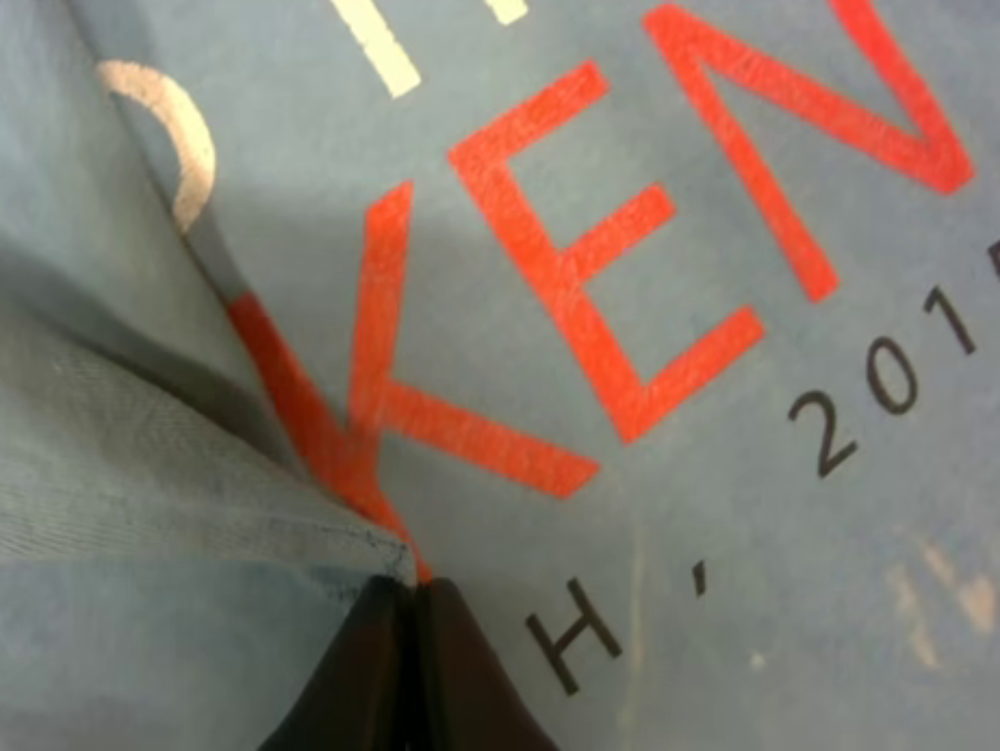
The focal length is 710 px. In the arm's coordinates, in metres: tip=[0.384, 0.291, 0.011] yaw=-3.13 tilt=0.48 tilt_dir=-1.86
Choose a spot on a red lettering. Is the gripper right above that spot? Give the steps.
Red lettering: pixel (556, 272)
Going straight down, the gripper lands at: (392, 583)
Error right in the picture ~ 0.027 m
Error up in the picture ~ 0.050 m
Picture right, in the arm's axes = (cos(yaw), sin(yaw)) = (cos(-3.13), sin(-3.13)) = (-1.000, -0.012)
Picture up, in the arm's axes = (-sin(yaw), cos(yaw)) = (0.012, -1.000)
Move = error right * picture right + error up * picture up = 0.027 * (-1.000, -0.012) + 0.050 * (0.012, -1.000) = (-0.026, -0.050) m
Goal = tip + move = (0.384, 0.291) + (-0.026, -0.050) = (0.358, 0.241) m
Length of the move = sqrt((-0.026)**2 + (-0.050)**2) = 0.056 m
Lined up (within 0.02 m)? 0.056 >= 0.02, so no
